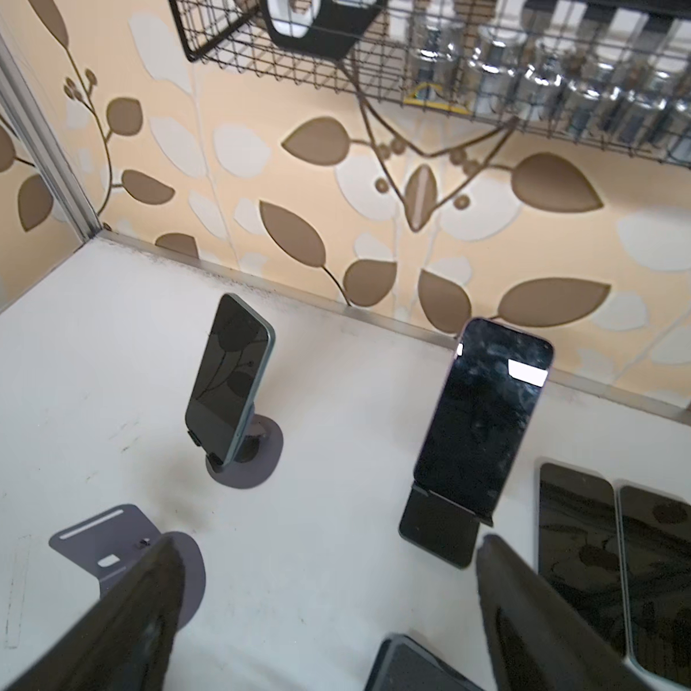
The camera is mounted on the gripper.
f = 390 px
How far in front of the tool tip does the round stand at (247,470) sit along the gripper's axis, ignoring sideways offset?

25.3 cm

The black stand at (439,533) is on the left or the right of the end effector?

right

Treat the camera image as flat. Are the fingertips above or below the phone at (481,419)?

below

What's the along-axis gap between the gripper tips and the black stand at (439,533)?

19.0 cm

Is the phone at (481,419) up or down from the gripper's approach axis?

down

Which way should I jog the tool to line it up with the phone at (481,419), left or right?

right

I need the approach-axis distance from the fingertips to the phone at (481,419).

19.4 cm

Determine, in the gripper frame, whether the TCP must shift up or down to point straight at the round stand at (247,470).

down

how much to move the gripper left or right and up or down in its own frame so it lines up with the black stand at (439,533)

right 10.8 cm; down 24.1 cm

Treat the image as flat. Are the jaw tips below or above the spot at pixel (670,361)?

below

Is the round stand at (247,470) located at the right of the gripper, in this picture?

no

